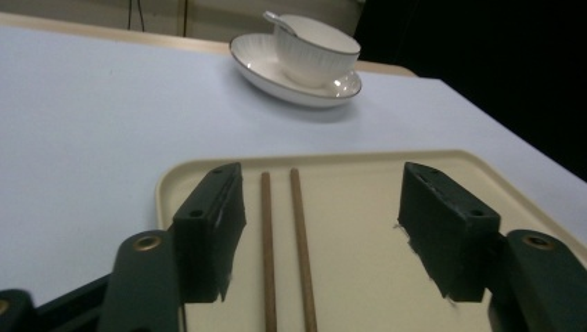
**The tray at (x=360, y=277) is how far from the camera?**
Its depth is about 20.9 cm.

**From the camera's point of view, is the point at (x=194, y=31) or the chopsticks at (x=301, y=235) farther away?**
The more distant is the point at (x=194, y=31).

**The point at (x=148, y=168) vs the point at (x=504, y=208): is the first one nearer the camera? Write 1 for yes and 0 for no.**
1

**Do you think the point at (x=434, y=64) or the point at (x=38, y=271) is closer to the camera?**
Looks like the point at (x=38, y=271).

